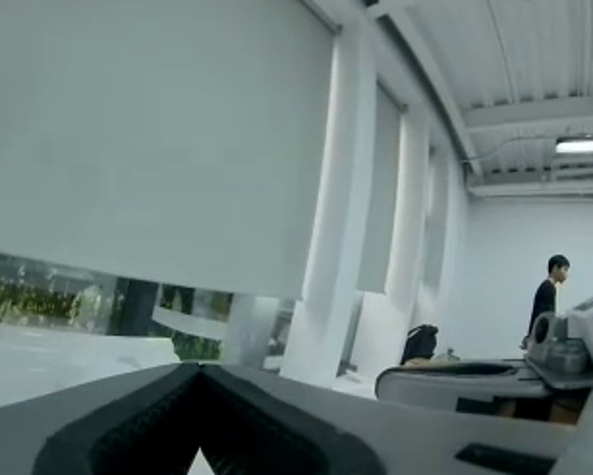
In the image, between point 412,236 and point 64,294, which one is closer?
point 64,294

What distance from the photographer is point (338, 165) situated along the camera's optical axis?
1.47m

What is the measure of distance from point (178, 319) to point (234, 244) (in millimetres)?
628

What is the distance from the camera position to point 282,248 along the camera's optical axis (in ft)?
4.24

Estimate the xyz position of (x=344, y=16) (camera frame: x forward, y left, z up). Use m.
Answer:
(1.535, -0.365, 1.286)

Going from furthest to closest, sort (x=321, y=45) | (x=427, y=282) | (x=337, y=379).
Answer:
(x=427, y=282) > (x=337, y=379) > (x=321, y=45)

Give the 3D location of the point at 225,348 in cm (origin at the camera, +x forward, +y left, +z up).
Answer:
(159.2, 38.1, -64.4)

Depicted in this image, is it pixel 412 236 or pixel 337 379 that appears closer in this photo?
pixel 337 379

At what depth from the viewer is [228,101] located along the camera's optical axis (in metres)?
1.01

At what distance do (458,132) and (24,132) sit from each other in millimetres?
3446

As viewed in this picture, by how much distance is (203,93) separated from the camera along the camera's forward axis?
3.024 feet

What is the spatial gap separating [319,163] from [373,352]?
1.46 metres

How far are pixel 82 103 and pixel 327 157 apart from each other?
1164 mm

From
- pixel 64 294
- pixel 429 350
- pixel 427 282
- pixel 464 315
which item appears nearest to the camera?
pixel 64 294

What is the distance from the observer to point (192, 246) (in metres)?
0.93

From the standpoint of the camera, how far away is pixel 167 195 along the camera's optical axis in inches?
33.15

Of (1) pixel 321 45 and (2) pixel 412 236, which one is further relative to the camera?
(2) pixel 412 236

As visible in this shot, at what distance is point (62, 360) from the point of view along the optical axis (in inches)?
17.03

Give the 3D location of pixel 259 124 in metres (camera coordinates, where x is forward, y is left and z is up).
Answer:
(1.143, 0.133, 0.460)

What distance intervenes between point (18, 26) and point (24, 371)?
875 mm

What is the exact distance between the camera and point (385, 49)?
1.78 m

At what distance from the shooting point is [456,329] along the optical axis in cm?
376.3

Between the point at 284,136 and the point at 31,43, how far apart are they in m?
1.02
